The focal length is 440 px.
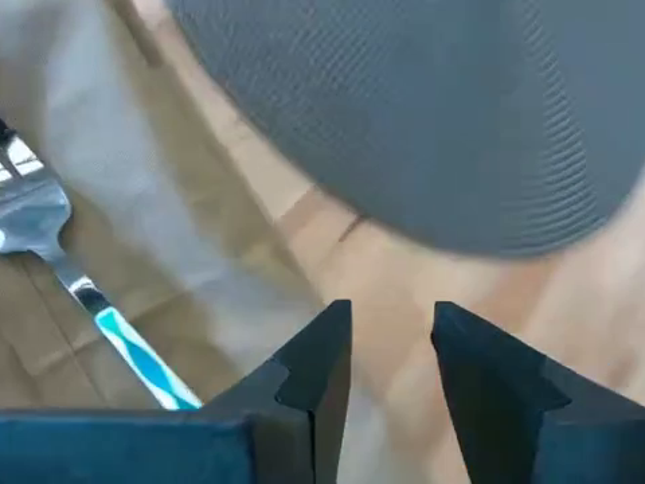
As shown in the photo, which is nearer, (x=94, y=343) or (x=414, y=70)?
(x=94, y=343)

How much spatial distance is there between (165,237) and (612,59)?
311 millimetres

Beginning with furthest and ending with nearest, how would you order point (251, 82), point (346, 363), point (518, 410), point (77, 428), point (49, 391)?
1. point (251, 82)
2. point (49, 391)
3. point (346, 363)
4. point (518, 410)
5. point (77, 428)

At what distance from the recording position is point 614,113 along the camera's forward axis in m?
0.28

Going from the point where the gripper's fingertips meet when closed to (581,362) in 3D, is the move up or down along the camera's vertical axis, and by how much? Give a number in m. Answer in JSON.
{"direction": "down", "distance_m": 0.050}

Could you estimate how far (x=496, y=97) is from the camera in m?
0.24

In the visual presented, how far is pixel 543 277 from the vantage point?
23.8 centimetres

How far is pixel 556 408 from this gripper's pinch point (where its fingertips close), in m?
0.05

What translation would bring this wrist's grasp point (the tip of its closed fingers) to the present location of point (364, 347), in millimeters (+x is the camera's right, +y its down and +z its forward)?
(1, 27, 84)

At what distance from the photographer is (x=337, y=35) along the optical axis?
0.20 meters

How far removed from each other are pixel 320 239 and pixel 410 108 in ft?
0.28

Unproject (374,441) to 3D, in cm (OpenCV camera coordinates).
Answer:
(2.3, 8.8, 18.9)

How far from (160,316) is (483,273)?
0.16 m

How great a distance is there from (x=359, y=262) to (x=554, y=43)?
0.20 metres

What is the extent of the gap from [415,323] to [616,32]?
261 mm

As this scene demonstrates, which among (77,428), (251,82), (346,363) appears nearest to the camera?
(77,428)

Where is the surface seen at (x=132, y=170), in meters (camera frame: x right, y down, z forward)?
(-0.065, -0.025, 0.155)

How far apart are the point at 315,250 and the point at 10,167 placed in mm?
109

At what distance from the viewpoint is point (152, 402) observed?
0.15 metres

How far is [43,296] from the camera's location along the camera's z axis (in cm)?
14.3

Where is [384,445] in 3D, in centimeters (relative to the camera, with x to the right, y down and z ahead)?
(2.8, 9.1, 19.1)

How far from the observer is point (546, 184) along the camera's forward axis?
0.25 m

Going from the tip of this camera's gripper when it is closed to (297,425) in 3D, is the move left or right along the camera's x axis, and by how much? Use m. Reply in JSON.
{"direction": "left", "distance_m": 0.021}

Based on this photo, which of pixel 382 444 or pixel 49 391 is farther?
pixel 382 444

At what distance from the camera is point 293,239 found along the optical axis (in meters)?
0.18

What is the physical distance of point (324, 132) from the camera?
0.643 feet

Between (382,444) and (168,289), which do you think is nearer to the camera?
(168,289)
